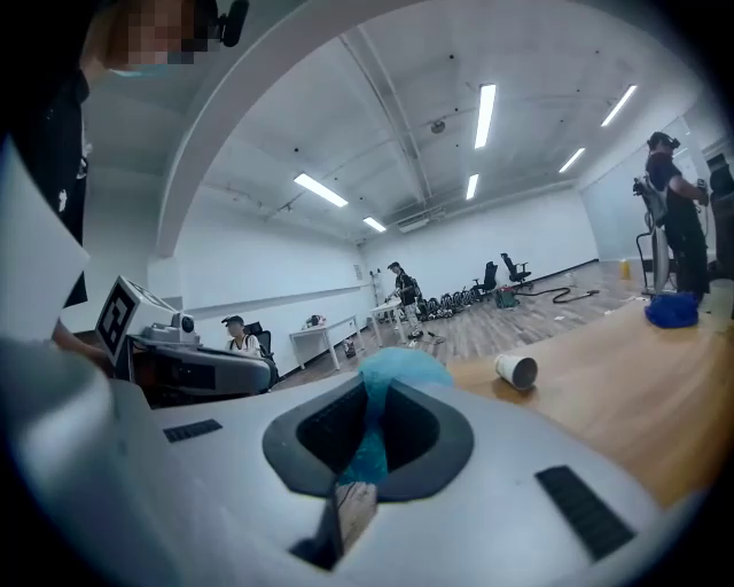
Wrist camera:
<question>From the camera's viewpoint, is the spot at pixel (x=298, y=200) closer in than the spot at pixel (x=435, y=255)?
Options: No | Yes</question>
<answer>Yes</answer>
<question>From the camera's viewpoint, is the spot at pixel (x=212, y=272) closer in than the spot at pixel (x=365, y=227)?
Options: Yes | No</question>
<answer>Yes</answer>
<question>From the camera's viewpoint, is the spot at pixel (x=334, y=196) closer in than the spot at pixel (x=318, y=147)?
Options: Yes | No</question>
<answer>No</answer>
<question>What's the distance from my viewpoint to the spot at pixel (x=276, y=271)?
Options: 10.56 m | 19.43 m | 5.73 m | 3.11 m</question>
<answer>3.11 m</answer>
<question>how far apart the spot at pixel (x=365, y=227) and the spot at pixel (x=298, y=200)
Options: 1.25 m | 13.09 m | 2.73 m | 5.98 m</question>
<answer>2.73 m</answer>
